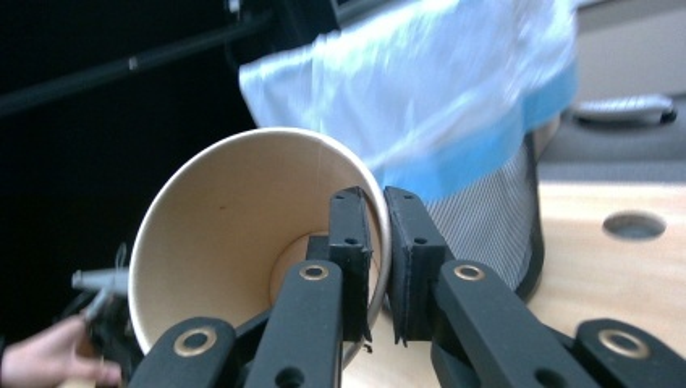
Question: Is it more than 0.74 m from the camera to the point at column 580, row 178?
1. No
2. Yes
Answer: 2

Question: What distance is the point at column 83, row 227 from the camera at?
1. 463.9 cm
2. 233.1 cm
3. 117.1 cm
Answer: 3

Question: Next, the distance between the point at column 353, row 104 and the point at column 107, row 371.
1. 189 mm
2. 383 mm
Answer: 2

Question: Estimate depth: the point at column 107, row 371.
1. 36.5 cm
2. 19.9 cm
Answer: 1

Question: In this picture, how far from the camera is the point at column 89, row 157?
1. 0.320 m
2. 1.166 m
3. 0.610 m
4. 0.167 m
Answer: 2

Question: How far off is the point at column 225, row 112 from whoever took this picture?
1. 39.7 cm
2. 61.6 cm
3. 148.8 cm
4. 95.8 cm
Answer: 3

